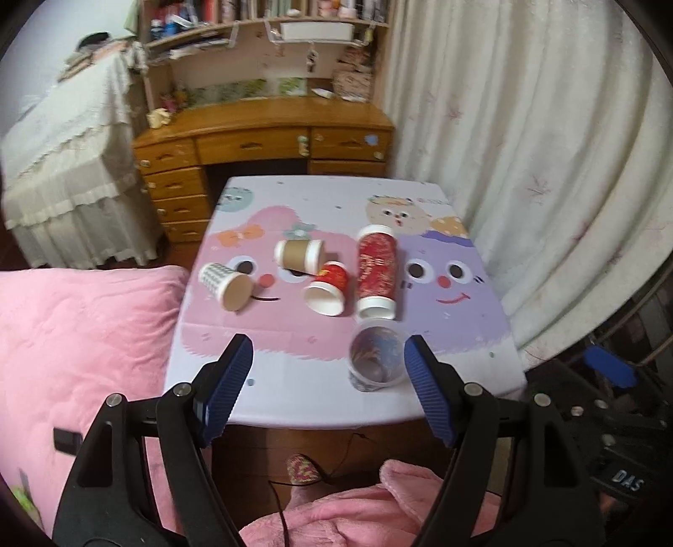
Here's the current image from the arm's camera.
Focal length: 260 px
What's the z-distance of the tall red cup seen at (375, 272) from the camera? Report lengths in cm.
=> 43.8 cm.
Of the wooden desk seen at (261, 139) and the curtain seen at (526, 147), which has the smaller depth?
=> The curtain.
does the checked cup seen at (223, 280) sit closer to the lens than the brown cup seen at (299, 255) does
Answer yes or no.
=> Yes.
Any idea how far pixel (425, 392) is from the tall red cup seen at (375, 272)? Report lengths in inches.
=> 14.3 in.
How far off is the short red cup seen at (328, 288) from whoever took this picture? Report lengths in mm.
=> 414 mm.
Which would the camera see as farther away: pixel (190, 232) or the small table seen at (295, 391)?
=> Pixel (190, 232).
